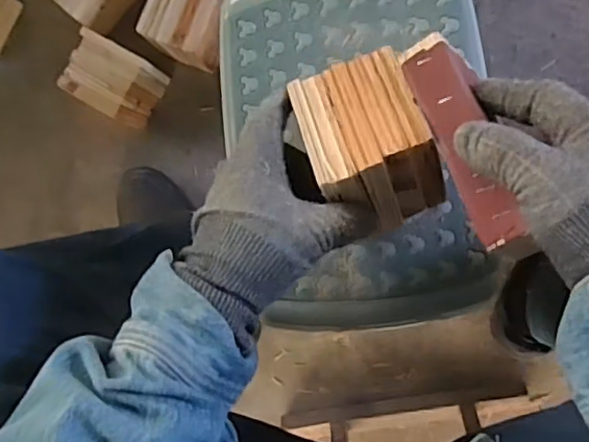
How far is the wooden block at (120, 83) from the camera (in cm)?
81.9
